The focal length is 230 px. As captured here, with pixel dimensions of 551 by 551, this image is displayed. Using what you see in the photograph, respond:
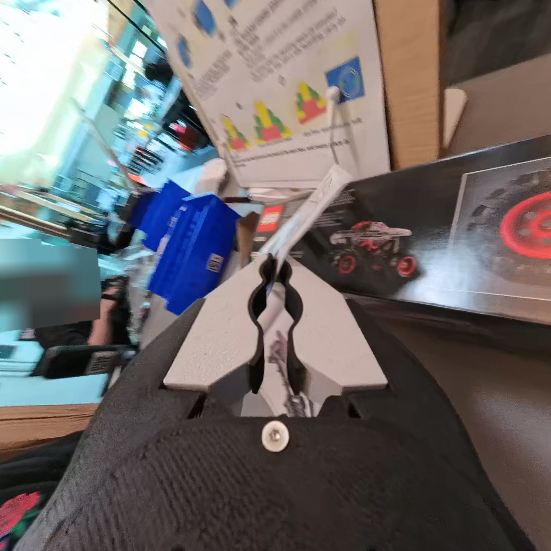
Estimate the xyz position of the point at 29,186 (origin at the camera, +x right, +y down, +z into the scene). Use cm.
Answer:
(-435.2, -158.3, 409.3)

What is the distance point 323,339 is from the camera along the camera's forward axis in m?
0.077

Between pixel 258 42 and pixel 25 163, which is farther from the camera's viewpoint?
pixel 25 163

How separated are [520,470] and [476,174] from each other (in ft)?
0.695

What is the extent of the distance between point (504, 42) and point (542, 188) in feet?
5.254

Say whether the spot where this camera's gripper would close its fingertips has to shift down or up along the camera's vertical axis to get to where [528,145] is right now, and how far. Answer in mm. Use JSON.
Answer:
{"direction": "up", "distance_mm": 48}

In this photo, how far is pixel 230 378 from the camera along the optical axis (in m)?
0.067

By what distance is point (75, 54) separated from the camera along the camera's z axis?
397.3 cm

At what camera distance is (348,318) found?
85 millimetres

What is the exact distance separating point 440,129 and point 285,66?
0.450 ft

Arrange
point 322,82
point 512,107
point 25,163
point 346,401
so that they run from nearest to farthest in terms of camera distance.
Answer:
1. point 346,401
2. point 322,82
3. point 512,107
4. point 25,163

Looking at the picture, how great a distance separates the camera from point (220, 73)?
0.259 metres

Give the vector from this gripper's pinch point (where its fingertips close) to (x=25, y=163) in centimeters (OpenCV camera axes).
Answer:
(-437.5, -194.5, 390.0)

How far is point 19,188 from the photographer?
3.980m

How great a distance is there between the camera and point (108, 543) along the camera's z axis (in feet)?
0.121

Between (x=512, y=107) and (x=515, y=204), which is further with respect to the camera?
(x=512, y=107)

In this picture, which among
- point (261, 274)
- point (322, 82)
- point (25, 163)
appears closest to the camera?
point (261, 274)

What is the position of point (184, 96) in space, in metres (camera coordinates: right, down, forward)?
(-1.139, -2.240, 2.899)

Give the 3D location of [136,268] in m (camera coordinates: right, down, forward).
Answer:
(-0.721, -0.036, 1.197)

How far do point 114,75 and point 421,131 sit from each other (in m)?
6.229

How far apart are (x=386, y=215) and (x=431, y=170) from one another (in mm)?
35

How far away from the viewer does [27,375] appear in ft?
10.323

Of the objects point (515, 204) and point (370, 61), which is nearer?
point (515, 204)

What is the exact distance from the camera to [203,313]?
0.087 metres

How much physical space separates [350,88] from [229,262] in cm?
45.0

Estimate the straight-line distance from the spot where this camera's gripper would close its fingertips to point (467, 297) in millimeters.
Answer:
103

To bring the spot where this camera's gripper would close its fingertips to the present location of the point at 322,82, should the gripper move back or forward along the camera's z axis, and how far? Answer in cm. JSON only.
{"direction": "forward", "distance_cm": 3.1}
